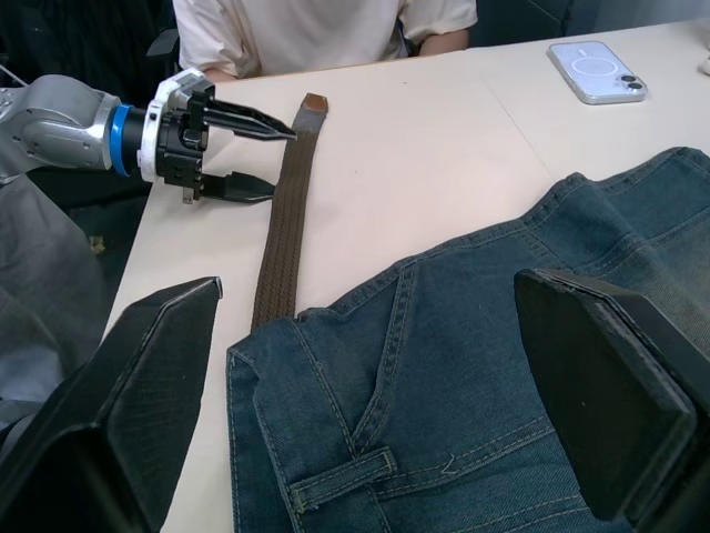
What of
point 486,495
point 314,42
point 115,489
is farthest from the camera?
point 314,42

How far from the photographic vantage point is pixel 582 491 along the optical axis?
75 millimetres

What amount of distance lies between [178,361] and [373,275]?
0.882 feet

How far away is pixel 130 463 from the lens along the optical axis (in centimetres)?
6.1

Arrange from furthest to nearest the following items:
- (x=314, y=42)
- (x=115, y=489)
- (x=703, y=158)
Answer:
(x=314, y=42)
(x=703, y=158)
(x=115, y=489)

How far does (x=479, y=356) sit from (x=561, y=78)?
0.41 m

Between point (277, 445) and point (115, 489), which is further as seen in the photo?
point (277, 445)

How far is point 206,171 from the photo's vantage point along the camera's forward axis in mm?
450

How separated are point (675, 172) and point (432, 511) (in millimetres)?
353

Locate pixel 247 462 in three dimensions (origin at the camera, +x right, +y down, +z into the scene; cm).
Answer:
(-5.8, 11.3, 24.5)

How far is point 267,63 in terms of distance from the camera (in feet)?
2.44

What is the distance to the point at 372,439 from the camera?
24.4 centimetres

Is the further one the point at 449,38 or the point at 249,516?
the point at 449,38

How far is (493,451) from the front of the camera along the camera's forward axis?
0.24 metres

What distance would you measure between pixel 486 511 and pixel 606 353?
18.8 cm

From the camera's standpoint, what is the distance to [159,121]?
335 mm

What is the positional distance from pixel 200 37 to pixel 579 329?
76.8 cm

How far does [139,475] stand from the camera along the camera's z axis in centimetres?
6.3

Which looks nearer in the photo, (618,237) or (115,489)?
(115,489)

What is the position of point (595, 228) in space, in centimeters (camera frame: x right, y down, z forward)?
(19.0, -2.5, 33.8)

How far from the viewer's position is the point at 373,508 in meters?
0.22

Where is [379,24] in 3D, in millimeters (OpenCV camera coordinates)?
(48, -385, 713)

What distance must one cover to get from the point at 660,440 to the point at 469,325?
239 mm
